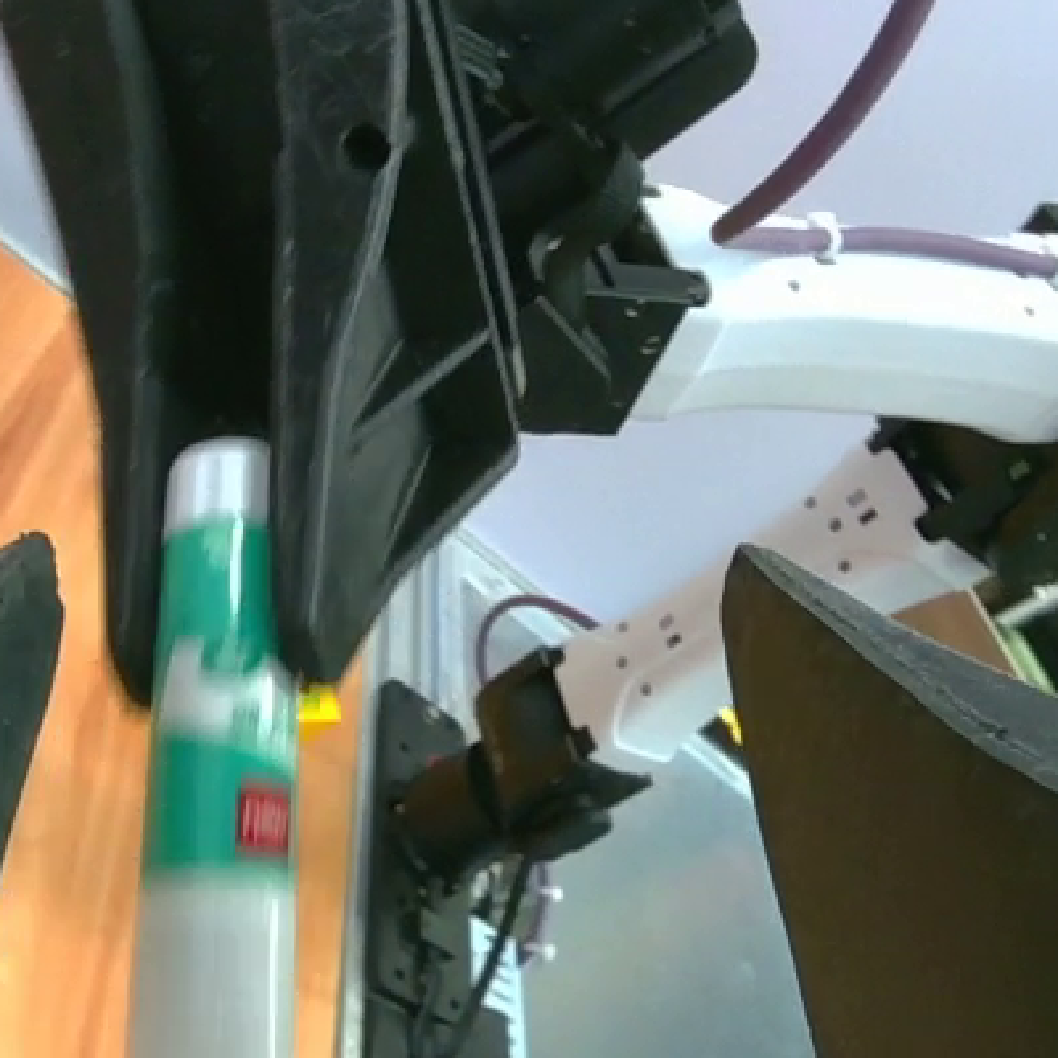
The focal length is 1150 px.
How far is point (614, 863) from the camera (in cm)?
79.7
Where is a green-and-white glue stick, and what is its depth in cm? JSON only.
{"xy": [215, 927], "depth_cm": 13.0}
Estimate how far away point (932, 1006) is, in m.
0.091
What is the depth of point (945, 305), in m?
0.371
